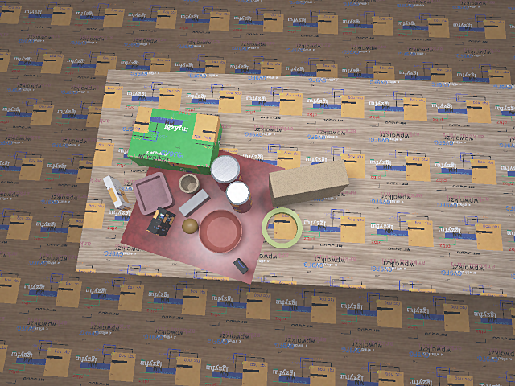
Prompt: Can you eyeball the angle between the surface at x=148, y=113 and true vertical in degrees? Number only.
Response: 90

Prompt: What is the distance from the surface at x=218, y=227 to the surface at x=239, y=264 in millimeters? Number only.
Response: 118

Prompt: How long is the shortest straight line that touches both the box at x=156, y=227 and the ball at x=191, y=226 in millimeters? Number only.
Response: 30

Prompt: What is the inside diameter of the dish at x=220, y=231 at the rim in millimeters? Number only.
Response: 102

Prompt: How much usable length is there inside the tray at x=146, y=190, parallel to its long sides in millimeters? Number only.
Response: 75

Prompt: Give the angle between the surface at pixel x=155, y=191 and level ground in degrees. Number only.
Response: 0

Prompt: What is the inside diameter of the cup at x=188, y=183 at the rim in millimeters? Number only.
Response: 39

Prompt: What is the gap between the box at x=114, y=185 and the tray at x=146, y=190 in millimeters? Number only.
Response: 27

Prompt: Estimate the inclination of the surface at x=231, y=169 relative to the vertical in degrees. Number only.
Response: 90

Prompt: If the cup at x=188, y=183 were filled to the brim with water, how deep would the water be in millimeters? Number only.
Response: 45

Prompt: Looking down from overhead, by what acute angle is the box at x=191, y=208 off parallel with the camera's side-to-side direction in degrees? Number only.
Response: 41

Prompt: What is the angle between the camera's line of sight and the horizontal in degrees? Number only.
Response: 78

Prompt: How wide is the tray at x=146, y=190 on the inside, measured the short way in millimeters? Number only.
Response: 65

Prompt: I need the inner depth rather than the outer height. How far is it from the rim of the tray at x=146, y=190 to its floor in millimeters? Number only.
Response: 17

